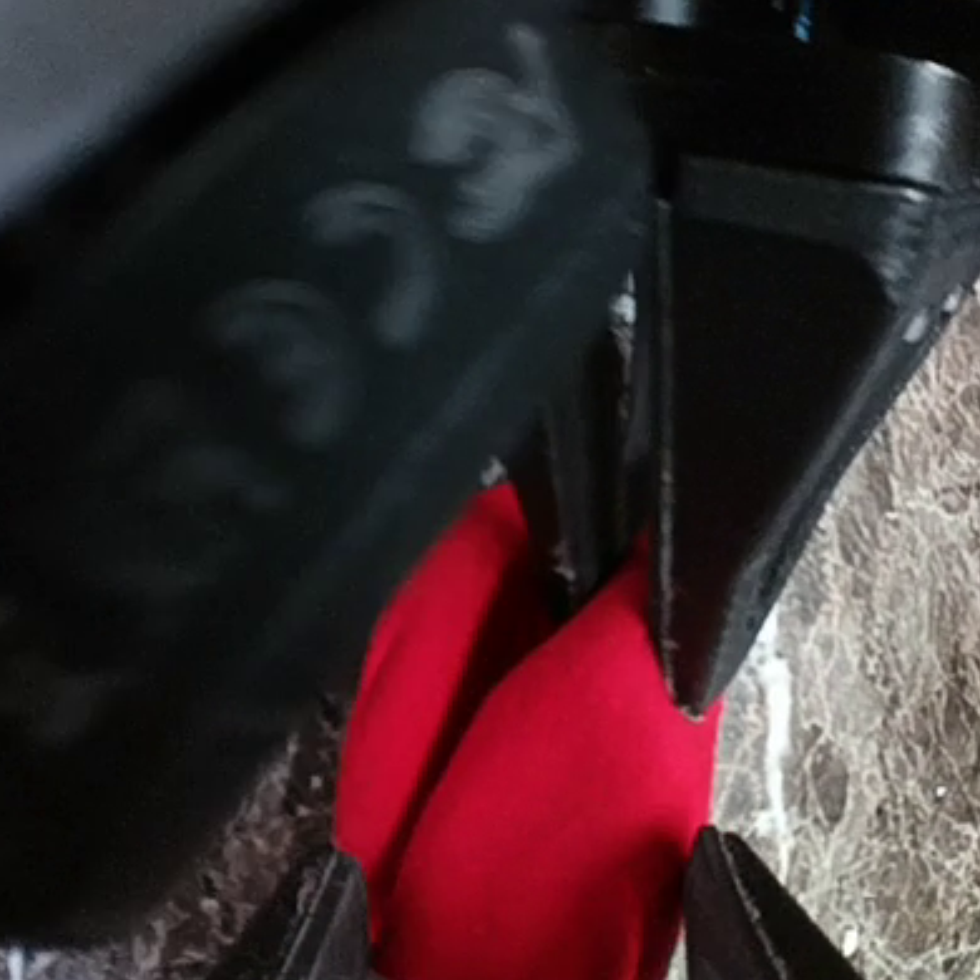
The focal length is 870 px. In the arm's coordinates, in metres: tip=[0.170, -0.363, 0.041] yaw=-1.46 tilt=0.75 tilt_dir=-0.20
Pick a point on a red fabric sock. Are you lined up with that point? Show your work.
Red fabric sock: pixel (523, 790)
Going straight down, the gripper lands at: (525, 873)
Offset right in the picture ≈ 0.000 m
Offset up in the picture ≈ 0.010 m
Picture right, in the arm's axes = (cos(yaw), sin(yaw)) = (cos(-1.46), sin(-1.46)) = (0.111, -0.994)
Picture up, in the arm's axes = (-sin(yaw), cos(yaw)) = (0.994, 0.111)
Move = offset right × picture right + offset up × picture up = 0.000 × (0.111, -0.994) + 0.010 × (0.994, 0.111) = (0.010, 0.001) m
Target = tip + move = (0.170, -0.363) + (0.010, 0.001) = (0.180, -0.362) m
Length of the move = √(0.010² + 0.001²) = 0.010 m
Lined up (within 0.02 m)? 0.010 < 0.02, so yes
